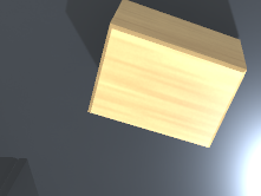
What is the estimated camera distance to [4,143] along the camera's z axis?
0.594 feet

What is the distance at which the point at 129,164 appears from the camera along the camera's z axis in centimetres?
17.8

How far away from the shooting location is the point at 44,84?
0.163 m

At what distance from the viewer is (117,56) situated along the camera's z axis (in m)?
0.122

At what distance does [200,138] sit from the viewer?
13.3 cm
